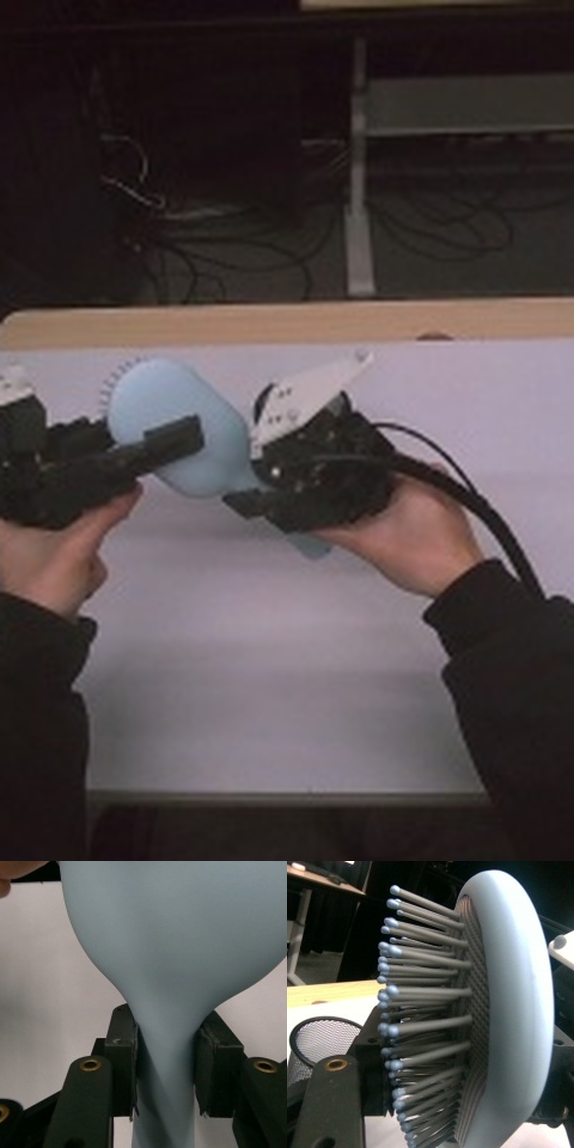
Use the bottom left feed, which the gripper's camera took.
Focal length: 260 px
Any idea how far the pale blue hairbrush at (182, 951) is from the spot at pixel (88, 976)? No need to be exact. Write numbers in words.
ten inches

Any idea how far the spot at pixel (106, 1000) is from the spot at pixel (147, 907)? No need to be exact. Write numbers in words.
nine inches

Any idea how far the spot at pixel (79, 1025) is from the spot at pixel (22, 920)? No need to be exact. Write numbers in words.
seven inches

